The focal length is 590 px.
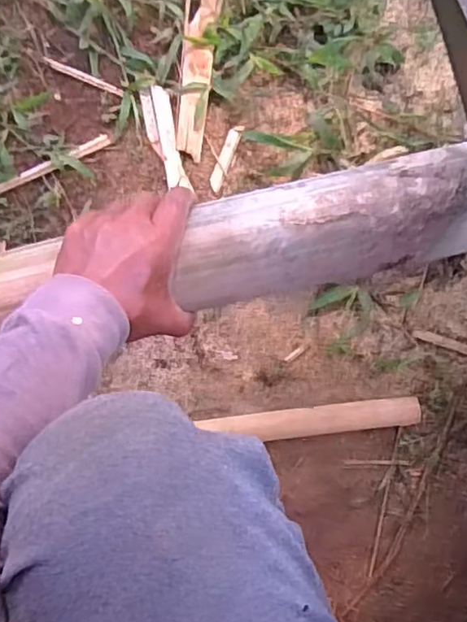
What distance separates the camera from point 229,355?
687mm

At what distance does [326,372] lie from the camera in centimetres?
67.1

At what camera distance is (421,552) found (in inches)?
23.87

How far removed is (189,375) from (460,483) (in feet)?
1.068

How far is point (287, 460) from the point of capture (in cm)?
65.7

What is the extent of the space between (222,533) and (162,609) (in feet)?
0.148

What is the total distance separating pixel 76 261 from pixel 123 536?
0.264 m

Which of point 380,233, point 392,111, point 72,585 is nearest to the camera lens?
point 72,585

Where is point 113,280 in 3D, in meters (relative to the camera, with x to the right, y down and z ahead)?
(-0.090, -0.019, 0.450)

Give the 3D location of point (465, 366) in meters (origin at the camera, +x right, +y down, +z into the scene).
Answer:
(0.257, 0.066, 0.652)

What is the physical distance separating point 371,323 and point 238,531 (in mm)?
426

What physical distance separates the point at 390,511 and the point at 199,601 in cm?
41.1

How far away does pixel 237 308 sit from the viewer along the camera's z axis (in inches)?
27.51

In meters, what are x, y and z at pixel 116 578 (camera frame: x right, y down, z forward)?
(-0.052, 0.121, 0.249)

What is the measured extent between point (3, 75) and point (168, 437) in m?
0.672

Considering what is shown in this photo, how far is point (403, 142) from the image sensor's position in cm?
72.7

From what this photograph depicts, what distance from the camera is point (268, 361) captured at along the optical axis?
0.681 m

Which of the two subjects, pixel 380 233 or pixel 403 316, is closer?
pixel 380 233

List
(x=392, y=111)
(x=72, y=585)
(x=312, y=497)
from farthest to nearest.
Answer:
(x=392, y=111), (x=312, y=497), (x=72, y=585)

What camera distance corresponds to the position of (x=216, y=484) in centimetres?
28.0

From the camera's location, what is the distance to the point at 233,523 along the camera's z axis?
285mm

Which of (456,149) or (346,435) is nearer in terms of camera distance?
(456,149)

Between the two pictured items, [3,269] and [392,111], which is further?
[392,111]
